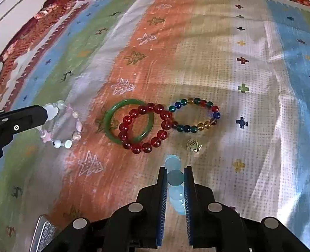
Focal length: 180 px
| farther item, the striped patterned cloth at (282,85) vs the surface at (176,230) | striped patterned cloth at (282,85) |
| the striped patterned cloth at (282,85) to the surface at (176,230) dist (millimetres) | 248 |
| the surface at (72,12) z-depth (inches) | 21.5 |
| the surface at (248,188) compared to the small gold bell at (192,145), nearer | surface at (248,188) |
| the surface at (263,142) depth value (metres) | 0.191 |
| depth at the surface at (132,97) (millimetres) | 276 |
